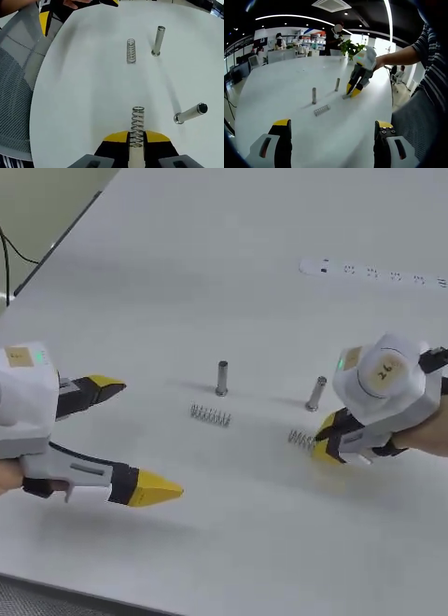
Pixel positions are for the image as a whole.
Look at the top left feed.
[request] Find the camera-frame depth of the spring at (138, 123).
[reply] 122 millimeters.
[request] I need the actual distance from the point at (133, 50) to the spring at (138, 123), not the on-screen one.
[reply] 127 millimeters.
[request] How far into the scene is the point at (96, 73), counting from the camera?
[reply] 172 millimeters.
